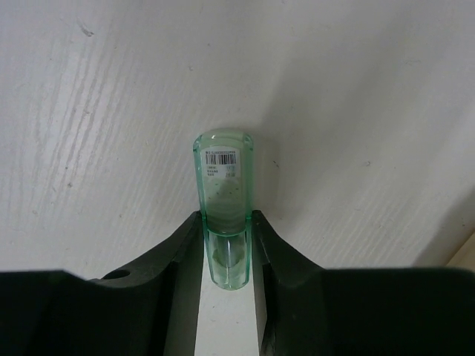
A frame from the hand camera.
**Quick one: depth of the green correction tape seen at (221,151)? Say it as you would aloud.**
One hundred twenty-six millimetres

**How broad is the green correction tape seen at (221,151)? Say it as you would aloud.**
Twenty-five millimetres

